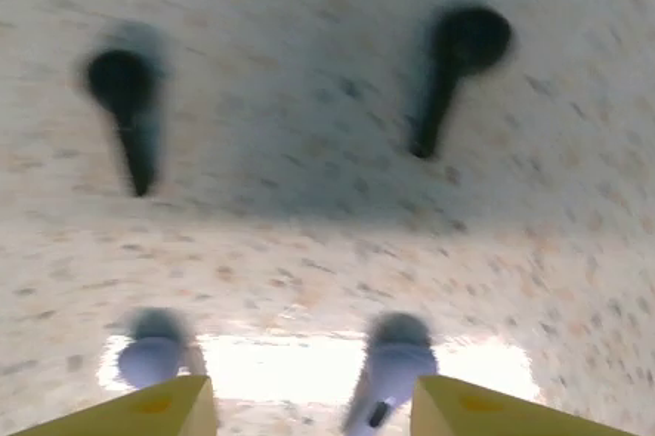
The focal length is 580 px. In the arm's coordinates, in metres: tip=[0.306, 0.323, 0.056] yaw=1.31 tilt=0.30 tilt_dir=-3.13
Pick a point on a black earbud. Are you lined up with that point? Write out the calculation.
Black earbud: at (121, 79)
Where the gripper would land: (327, 303)
Gap right in the picture ≈ -0.041 m
Gap up in the picture ≈ 0.053 m
Picture right, in the arm's axes = (cos(yaw), sin(yaw)) = (cos(1.31), sin(1.31)) = (0.258, 0.966)
Picture up, in the arm's axes = (-sin(yaw), cos(yaw)) = (-0.966, 0.258)
Move = gap right × picture right + gap up × picture up = -0.041 × (0.258, 0.966) + 0.053 × (-0.966, 0.258) = (-0.062, -0.026) m
Goal = tip + move = (0.306, 0.323) + (-0.062, -0.026) = (0.244, 0.297) m
Distance to move = √((-0.062)² + (-0.026)²) = 0.067 m
Lined up (within 0.02 m)? 0.067 ≥ 0.02, so no
